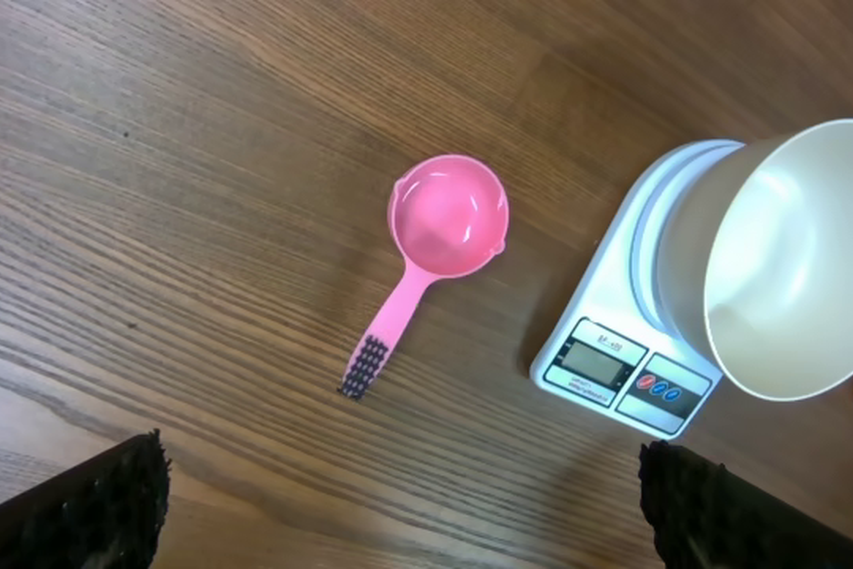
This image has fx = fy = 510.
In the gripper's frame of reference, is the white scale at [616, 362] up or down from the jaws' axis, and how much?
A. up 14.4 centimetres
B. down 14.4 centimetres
B
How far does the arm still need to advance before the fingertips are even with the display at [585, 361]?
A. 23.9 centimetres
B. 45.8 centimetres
A
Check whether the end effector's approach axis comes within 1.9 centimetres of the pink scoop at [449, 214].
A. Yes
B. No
B
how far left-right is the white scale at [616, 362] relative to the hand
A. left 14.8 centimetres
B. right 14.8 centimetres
B
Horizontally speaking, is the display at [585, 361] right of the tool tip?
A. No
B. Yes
B
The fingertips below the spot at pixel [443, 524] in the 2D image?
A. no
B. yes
A
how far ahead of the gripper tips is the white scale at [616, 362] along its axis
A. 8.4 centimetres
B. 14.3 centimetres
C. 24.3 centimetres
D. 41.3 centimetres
C
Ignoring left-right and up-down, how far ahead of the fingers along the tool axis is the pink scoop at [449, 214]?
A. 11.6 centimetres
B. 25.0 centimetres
B
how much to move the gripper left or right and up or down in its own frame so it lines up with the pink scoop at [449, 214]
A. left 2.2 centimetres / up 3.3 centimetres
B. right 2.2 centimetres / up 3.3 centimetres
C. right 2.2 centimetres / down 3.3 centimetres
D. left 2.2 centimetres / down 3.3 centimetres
C
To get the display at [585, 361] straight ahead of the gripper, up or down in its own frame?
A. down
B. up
A
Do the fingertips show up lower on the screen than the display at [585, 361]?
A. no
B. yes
B
